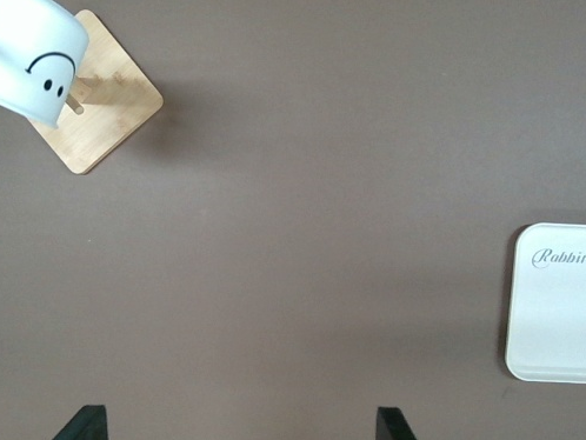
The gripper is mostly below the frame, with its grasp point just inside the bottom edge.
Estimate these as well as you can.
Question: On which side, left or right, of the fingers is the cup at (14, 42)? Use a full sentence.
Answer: Horizontally, the cup at (14, 42) is offset from the gripper to the left.

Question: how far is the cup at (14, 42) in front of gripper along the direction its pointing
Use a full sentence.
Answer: In the pointing direction, the distance still to close between the jaws and the cup at (14, 42) is 18.8 centimetres.

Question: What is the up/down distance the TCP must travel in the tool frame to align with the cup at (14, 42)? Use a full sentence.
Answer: The up/down move of the end effector in its own frame that lines it up with the cup at (14, 42) is 20.6 centimetres up.

